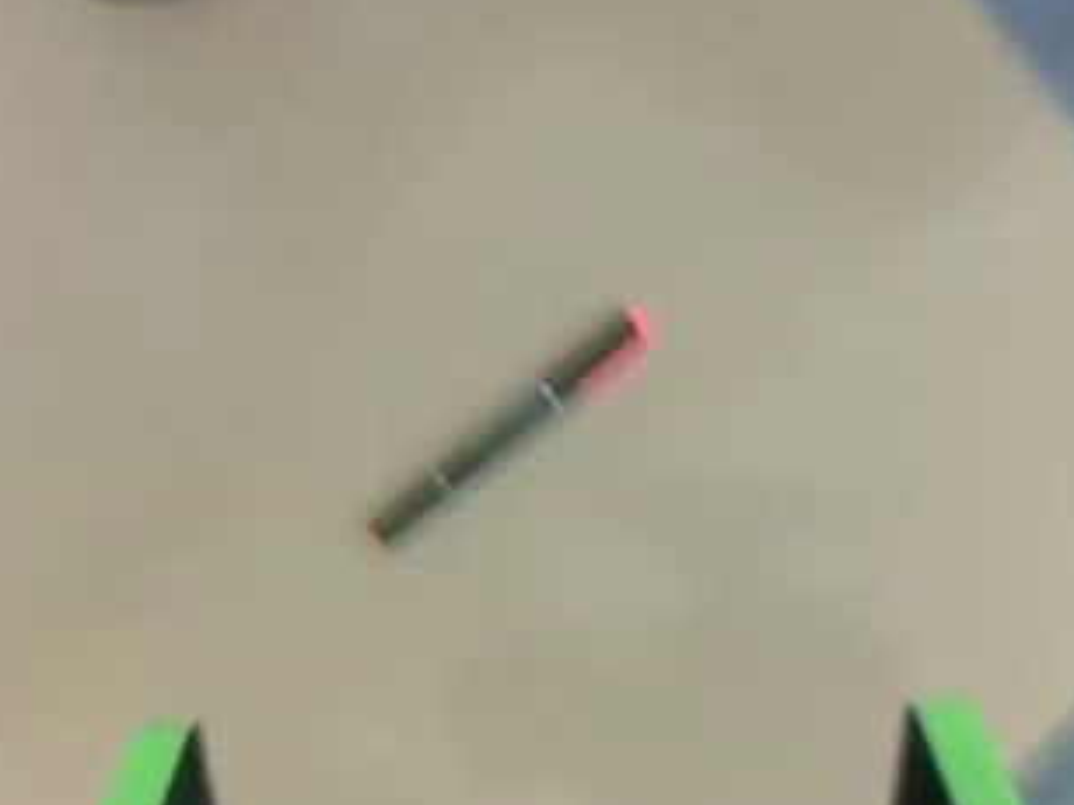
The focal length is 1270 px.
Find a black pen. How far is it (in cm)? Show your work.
Pixel: (617, 348)
Opposite edges: (377, 541), (649, 317)
Span in pixels = √((649 − 377)² + (541 − 317)²) = 352 px
Real span ≈ 13.4 cm
Depth = focal length × real span / span in pixels = 1270 × 13.4 / 352 = 48.3 cm
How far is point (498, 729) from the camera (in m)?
0.487
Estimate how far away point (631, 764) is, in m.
0.493
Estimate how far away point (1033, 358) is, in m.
0.509
